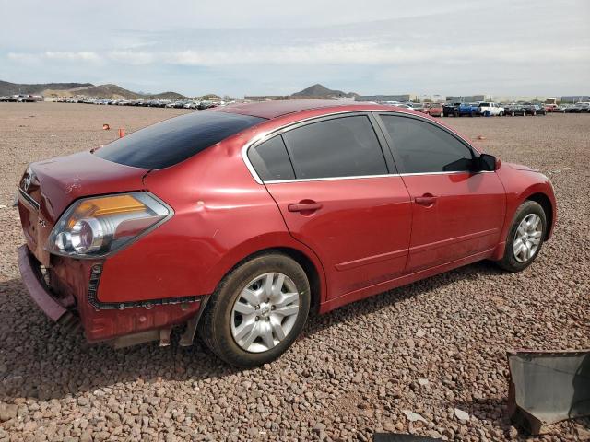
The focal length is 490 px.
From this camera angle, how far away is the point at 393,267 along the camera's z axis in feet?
12.1

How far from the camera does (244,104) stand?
4016mm

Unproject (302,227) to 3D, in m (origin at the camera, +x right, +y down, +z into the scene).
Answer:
(0.05, 0.04, 3.07)

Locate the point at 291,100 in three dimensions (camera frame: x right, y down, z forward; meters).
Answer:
(-0.03, -0.98, 4.00)

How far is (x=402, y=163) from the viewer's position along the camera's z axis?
3742 millimetres

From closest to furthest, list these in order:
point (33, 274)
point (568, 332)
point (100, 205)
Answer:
point (100, 205) < point (33, 274) < point (568, 332)

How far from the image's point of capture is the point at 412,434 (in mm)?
2615

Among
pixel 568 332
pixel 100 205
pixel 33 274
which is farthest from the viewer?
pixel 568 332

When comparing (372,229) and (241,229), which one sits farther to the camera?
(372,229)

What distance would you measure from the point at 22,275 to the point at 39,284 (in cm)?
23

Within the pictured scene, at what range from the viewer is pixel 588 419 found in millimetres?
2727

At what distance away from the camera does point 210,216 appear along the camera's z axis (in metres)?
2.73

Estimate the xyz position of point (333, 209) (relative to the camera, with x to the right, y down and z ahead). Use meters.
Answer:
(0.25, -0.08, 3.21)

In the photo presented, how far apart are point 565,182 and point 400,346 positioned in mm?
8089

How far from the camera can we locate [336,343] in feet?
11.5

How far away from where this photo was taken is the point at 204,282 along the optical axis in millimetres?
2740

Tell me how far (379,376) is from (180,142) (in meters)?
1.98

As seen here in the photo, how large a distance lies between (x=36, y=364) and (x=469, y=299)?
3356 millimetres

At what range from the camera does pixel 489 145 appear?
17.9 metres

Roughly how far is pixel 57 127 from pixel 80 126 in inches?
53.4

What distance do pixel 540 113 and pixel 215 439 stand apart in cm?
5905

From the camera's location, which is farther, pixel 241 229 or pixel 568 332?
pixel 568 332
